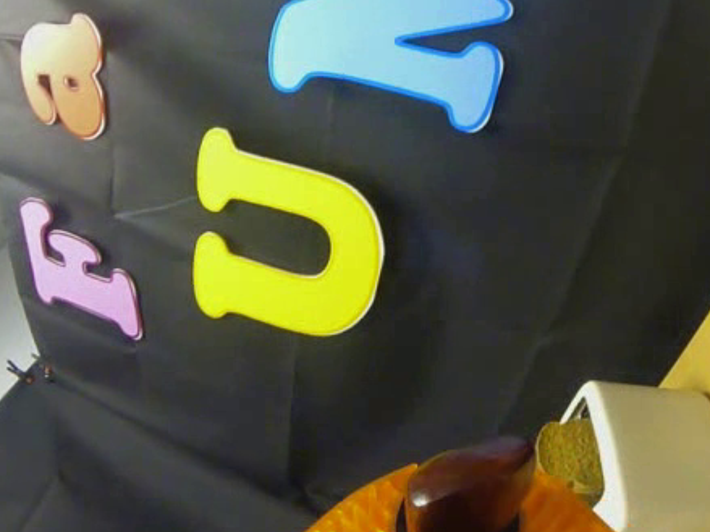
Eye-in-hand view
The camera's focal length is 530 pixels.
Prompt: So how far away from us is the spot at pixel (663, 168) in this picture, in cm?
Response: 53.7

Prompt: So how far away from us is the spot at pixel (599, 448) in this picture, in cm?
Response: 43.9

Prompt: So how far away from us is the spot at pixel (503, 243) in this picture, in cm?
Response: 66.8

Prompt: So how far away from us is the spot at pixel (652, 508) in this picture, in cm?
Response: 35.6

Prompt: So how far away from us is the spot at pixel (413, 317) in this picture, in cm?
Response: 77.5

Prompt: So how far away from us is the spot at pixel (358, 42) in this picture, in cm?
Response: 58.8

